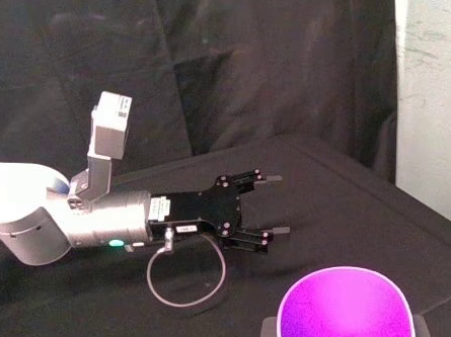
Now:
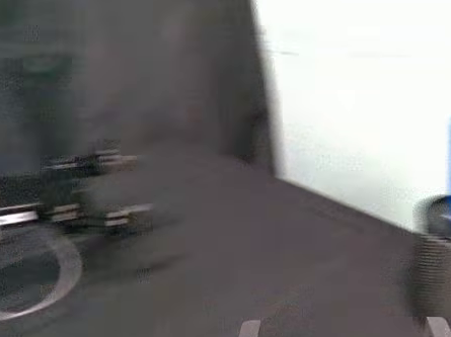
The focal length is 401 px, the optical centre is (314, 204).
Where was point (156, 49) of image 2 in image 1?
[297, 50]
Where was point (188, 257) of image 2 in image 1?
[314, 266]
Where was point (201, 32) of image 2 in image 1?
[339, 33]
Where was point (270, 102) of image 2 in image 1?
[397, 98]
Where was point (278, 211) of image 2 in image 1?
[398, 227]
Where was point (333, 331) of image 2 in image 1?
out of view
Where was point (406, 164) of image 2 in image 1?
out of view
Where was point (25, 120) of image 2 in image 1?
[187, 115]
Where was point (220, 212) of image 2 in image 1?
[344, 221]
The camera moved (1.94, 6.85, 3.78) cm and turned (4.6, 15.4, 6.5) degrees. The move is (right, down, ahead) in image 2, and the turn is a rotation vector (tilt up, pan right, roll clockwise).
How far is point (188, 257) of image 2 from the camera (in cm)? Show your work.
In image 1: (314, 266)
Lens distortion: small
Without the rotation = (314, 266) rotated by (-4.6, -15.4, -6.5) degrees = (212, 308)
Parallax in y = 308 - 257 = 51 px
Pixels from centre = 308 - 204 = 104 px
Depth = (focal length × move down - pixels from centre × move ahead) / parallax = (401 × 6.85 - 104 × 3.78) / 51 = (2746.85 - 393.12) / 51 = 2353.73 / 51 = 46.2 cm
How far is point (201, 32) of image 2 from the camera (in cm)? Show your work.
In image 1: (339, 33)
Lens distortion: small
Without the rotation = (339, 33) rotated by (-4.6, -15.4, -6.5) degrees = (213, 71)
Parallax in y = 71 - 32 = 39 px
Pixels from centre = 71 - 204 = -133 px
Depth = (focal length × move down - pixels from centre × move ahead) / parallax = (401 × 6.85 - (-133) × 3.78) / 39 = (2746.85 - (-502.74)) / 39 = 3249.59 / 39 = 83.3 cm
